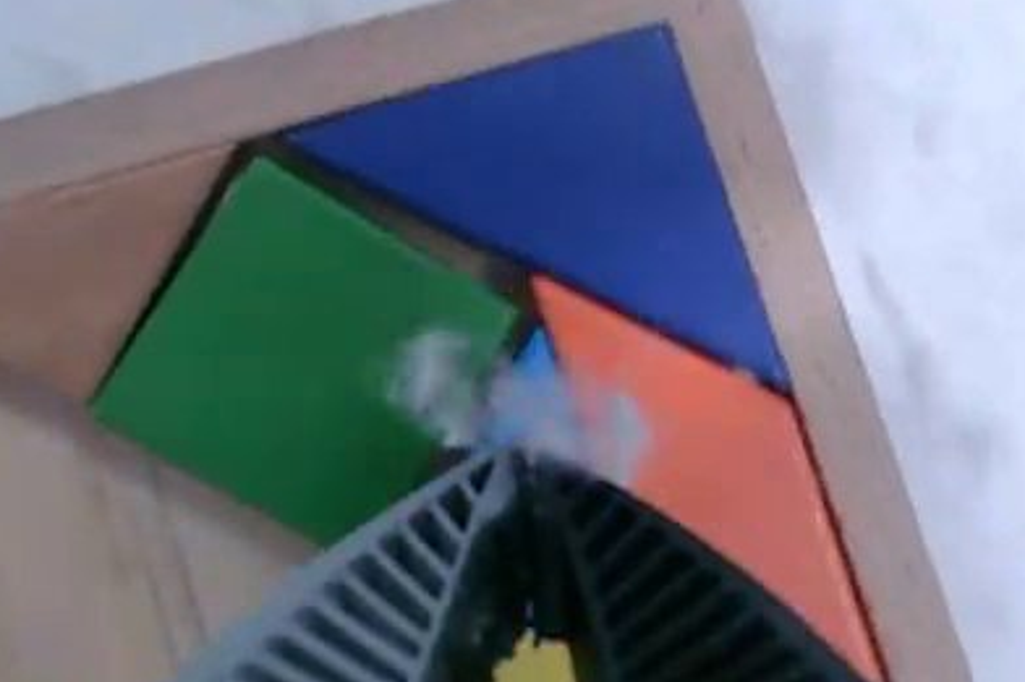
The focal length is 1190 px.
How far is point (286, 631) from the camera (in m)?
0.093
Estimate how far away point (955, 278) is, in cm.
14.0
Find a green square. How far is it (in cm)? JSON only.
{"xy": [257, 369], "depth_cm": 12.5}
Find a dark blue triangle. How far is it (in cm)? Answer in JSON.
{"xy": [563, 160], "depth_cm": 12.9}
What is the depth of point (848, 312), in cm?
13.8
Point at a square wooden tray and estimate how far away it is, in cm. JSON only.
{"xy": [11, 573], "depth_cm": 12.7}
